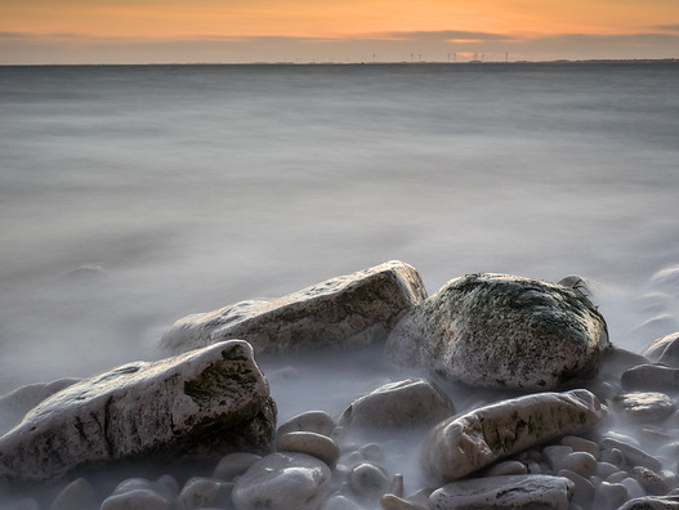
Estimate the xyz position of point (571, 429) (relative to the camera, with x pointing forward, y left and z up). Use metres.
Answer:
(3.08, -0.89, -0.67)

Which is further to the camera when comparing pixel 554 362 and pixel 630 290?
pixel 630 290

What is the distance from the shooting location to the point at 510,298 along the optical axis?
371cm

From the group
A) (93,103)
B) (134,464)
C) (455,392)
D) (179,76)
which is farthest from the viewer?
(179,76)

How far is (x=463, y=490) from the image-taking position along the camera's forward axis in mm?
2703

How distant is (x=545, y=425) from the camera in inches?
118

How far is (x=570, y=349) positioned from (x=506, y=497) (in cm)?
105

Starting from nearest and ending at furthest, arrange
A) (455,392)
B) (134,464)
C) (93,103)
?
(134,464)
(455,392)
(93,103)

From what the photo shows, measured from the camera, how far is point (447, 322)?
386cm

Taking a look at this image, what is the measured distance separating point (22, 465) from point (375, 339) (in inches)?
74.1

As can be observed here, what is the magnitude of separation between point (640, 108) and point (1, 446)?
20.5 m

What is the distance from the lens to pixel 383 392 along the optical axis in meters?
3.38

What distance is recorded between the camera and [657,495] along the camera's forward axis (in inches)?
109

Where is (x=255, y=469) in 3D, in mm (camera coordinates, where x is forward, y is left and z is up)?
(2919, 308, -790)

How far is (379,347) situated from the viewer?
4232 millimetres

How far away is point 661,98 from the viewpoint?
75.2ft

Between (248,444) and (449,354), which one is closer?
(248,444)

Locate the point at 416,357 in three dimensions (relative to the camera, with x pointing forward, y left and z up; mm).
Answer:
(3962, -383, -508)

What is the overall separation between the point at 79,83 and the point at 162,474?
34.6 metres

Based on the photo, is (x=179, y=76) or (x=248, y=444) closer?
(x=248, y=444)

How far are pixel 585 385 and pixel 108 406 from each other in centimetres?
207

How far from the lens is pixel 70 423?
10.1 ft

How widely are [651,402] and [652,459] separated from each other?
514 millimetres
